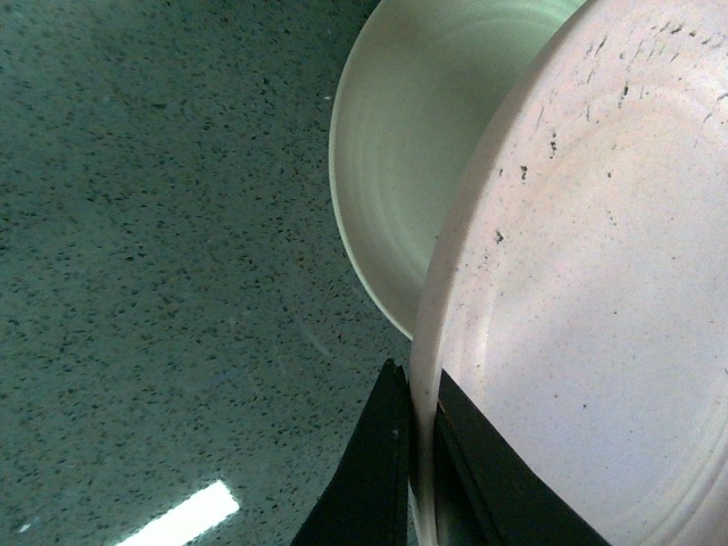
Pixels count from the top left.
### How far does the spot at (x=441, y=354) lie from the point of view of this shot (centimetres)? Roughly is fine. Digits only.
9

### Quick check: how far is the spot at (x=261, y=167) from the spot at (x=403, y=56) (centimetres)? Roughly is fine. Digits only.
9

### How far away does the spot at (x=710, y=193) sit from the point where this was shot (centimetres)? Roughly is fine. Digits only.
15

